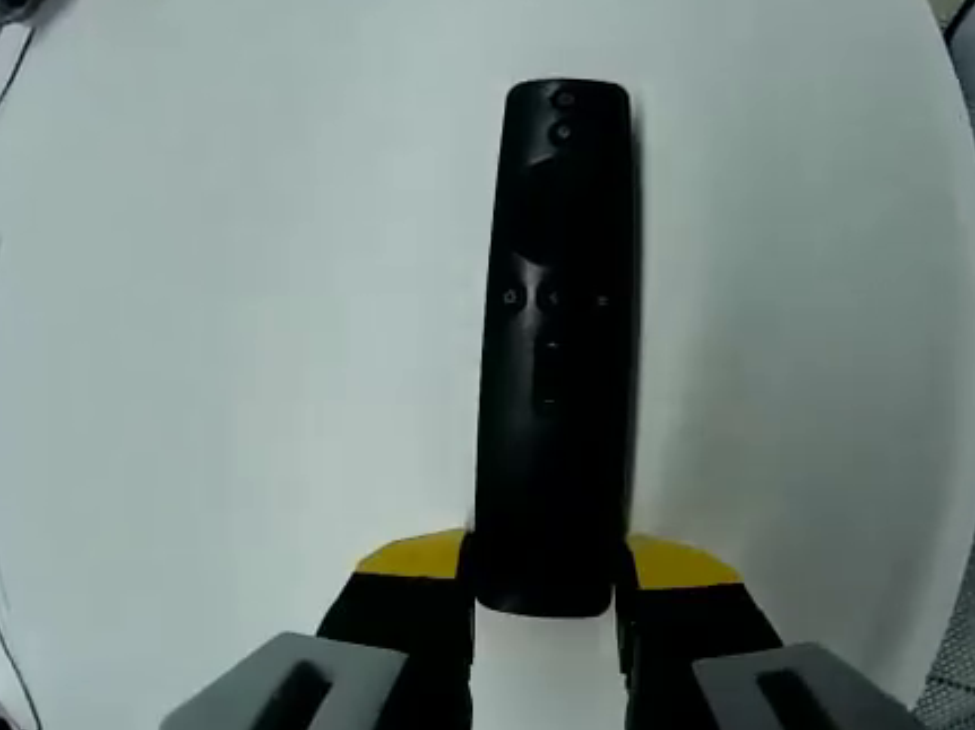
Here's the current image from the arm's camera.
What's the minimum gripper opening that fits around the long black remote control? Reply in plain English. 35 mm wide.
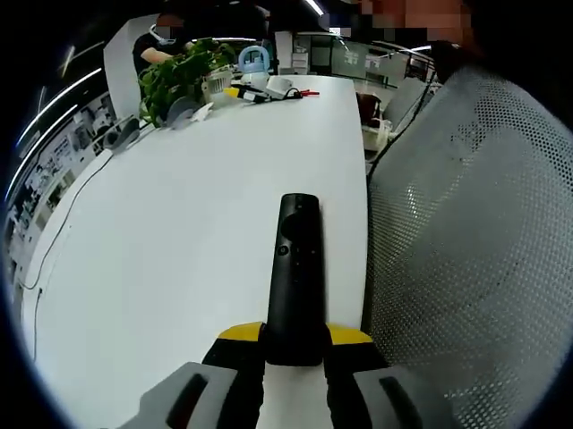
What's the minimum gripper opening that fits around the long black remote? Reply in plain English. 35 mm wide.
